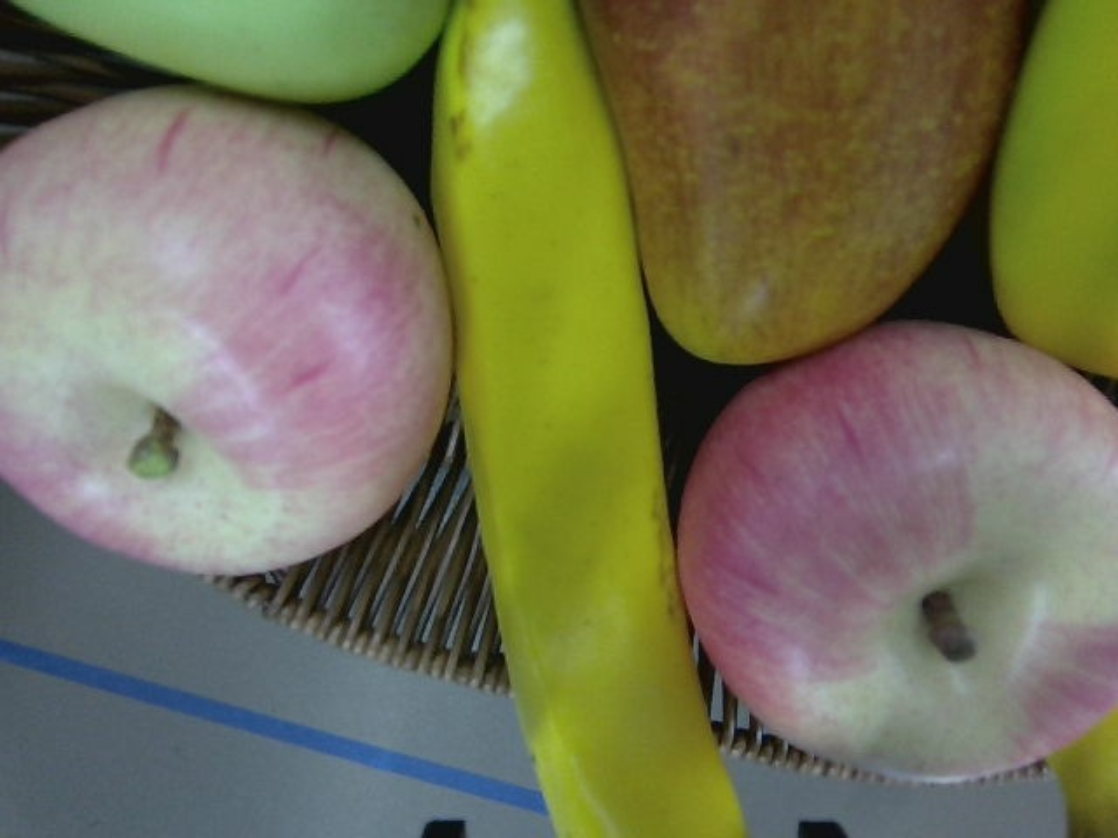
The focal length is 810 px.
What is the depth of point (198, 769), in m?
0.274
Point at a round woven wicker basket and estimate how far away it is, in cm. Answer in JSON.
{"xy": [402, 597], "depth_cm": 19.0}
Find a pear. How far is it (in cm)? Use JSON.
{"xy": [809, 140], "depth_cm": 10.9}
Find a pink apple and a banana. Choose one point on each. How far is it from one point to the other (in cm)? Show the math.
Pink apple: pixel (222, 269), depth ≈ 11.2 cm
Banana: pixel (530, 191), depth ≈ 12.6 cm
Gap across the image ≈ 4.5 cm
Depth gap = 12.6 − 11.2 = 1.4 cm
Straight-line distance = √(gap across the image² + depth gap²) = √(4.5² + 1.4²) = 4.7 cm
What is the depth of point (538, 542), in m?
0.146
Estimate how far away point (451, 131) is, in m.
0.127
